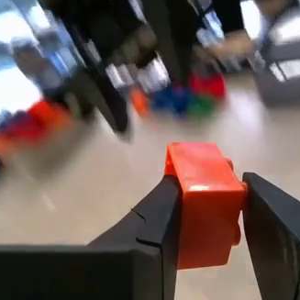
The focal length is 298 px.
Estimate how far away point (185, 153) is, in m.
0.106
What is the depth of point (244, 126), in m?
0.472
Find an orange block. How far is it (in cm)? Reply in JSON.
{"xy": [202, 194], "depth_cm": 8.5}
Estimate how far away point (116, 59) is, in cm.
26.2
